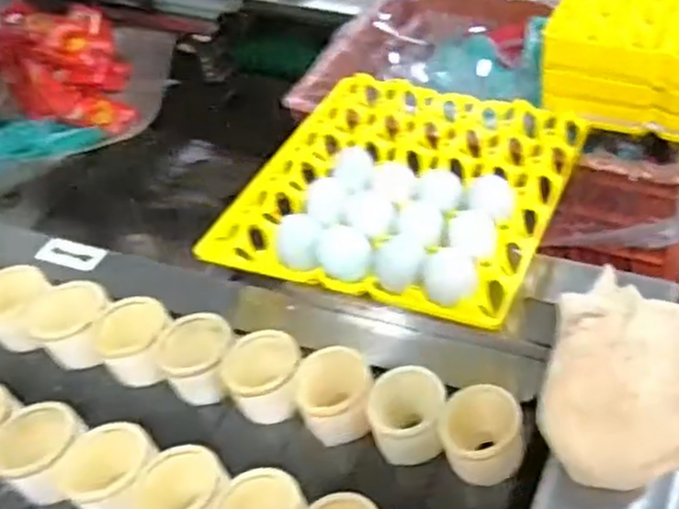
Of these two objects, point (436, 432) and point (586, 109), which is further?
point (586, 109)

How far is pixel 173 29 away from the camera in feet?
5.575

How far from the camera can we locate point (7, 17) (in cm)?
164.2

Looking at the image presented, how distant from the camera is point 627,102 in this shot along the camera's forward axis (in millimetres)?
686

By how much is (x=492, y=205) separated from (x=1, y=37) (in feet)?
4.344

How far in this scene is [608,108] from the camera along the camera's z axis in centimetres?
70.3

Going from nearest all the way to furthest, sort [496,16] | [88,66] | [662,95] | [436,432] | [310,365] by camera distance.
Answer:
[436,432]
[310,365]
[662,95]
[496,16]
[88,66]

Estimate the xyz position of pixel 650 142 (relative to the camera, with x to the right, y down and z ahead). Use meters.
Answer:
(0.342, -0.125, 0.742)

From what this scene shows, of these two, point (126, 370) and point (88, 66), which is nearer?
point (126, 370)

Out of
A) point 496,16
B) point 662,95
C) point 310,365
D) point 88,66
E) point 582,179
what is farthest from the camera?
point 88,66

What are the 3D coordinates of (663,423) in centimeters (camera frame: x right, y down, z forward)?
(20.9, 11.0, 43.0)

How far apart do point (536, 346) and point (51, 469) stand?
0.376 m

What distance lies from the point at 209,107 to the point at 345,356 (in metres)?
1.841

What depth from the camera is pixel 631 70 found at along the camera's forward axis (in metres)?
0.666

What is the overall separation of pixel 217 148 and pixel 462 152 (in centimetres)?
171.9

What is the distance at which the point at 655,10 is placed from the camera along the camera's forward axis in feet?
2.286

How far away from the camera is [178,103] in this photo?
230.7 cm

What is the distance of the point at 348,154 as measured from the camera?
72.0 cm

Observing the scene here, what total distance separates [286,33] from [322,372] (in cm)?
147.7

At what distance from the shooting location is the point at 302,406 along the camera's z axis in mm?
584

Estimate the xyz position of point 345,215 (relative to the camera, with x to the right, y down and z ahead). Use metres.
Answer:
(0.011, -0.035, 0.668)

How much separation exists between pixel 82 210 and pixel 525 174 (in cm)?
189.7
